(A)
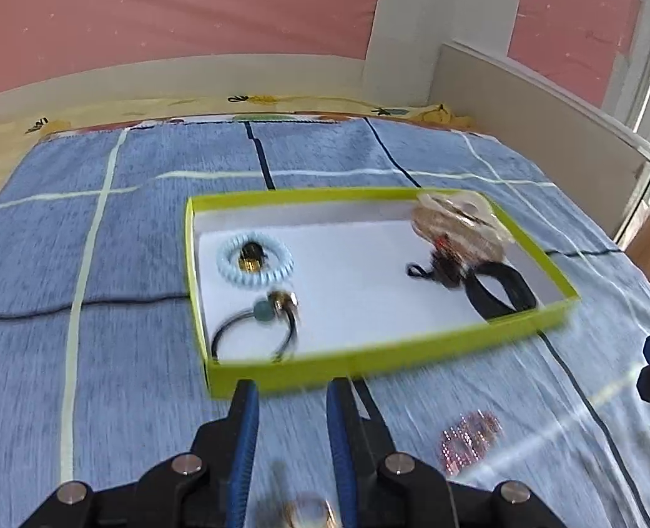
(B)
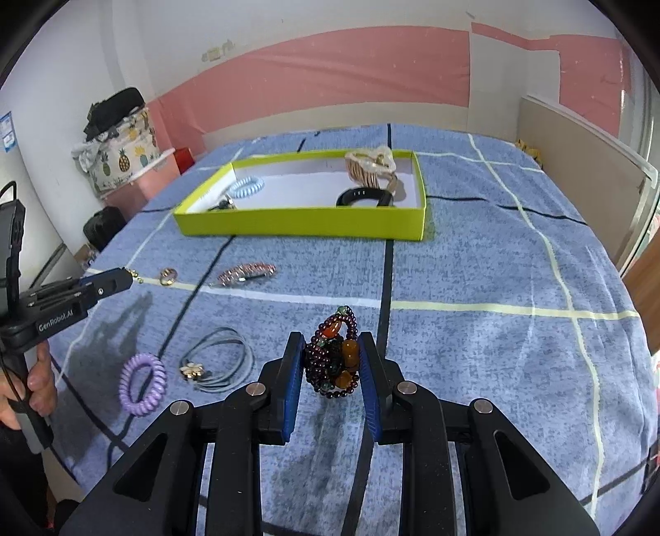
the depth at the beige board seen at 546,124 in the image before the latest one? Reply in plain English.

Roughly 940 millimetres.

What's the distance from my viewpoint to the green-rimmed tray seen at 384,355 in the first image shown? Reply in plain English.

Close to 197 millimetres.

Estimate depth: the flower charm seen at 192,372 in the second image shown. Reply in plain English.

The camera is 137 millimetres from the flower charm seen at 192,372 in the second image shown.

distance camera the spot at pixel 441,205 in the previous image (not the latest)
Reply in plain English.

Approximately 317 millimetres.

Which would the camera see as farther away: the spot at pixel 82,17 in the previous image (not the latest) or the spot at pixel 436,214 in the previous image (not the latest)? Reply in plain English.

Probably the spot at pixel 82,17 in the previous image (not the latest).

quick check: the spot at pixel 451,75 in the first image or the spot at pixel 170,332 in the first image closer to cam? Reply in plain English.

That's the spot at pixel 170,332 in the first image.

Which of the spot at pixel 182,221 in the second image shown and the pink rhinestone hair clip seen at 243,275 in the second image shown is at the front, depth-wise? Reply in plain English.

The pink rhinestone hair clip seen at 243,275 in the second image shown is closer.

